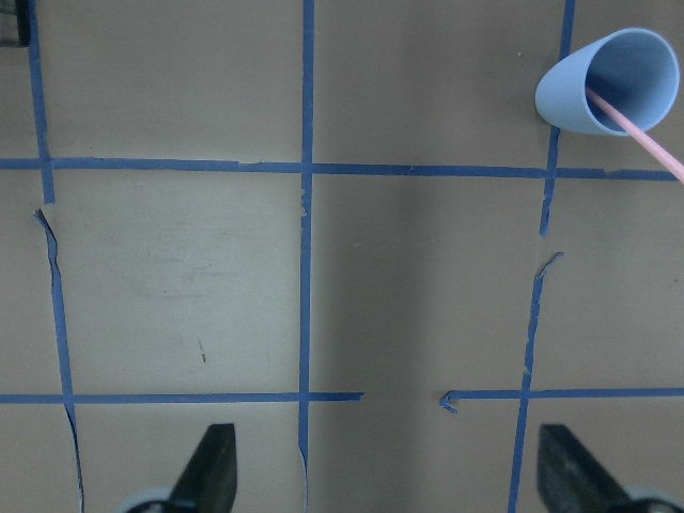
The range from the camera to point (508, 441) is 55.2 cm.
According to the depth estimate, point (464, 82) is 46.6 cm from the camera.
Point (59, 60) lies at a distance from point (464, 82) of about 36.6 cm.
